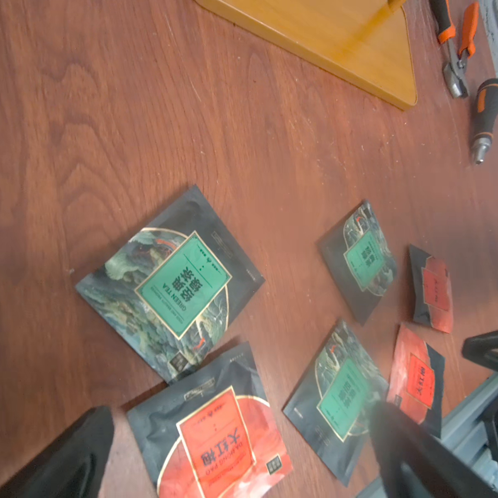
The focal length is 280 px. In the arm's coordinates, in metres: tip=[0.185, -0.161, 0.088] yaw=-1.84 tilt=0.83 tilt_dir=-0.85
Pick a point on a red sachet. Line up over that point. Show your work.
Red sachet: at (217, 436)
Going straight down, the gripper lands at: (171, 372)
Error right in the image ~ 0.031 m
Error up in the image ~ -0.038 m
Image right, in the arm's axes = (cos(yaw), sin(yaw)) = (cos(-1.84), sin(-1.84)) = (-0.266, -0.964)
Image up, in the arm's axes = (-sin(yaw), cos(yaw)) = (0.964, -0.266)
Move = error right * image right + error up * image up = 0.031 * (-0.266, -0.964) + (-0.038) * (0.964, -0.266) = (-0.045, -0.020) m
Goal = tip + move = (0.185, -0.161) + (-0.045, -0.020) = (0.140, -0.181) m
Length of the move = sqrt((-0.045)**2 + (-0.020)**2) = 0.049 m
Lined up before the move (within 0.02 m)? 0.049 >= 0.02, so no
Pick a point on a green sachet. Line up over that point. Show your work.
Green sachet: at (183, 284)
Going straight down, the gripper lands at: (171, 372)
Error right in the image ~ 0.004 m
Error up in the image ~ 0.049 m
Image right, in the arm's axes = (cos(yaw), sin(yaw)) = (cos(-1.84), sin(-1.84)) = (-0.266, -0.964)
Image up, in the arm's axes = (-sin(yaw), cos(yaw)) = (0.964, -0.266)
Move = error right * image right + error up * image up = 0.004 * (-0.266, -0.964) + 0.049 * (0.964, -0.266) = (0.046, -0.017) m
Goal = tip + move = (0.185, -0.161) + (0.046, -0.017) = (0.231, -0.178) m
Length of the move = sqrt(0.046**2 + (-0.017)**2) = 0.049 m
Lined up before the move (within 0.02 m)? 0.049 >= 0.02, so no
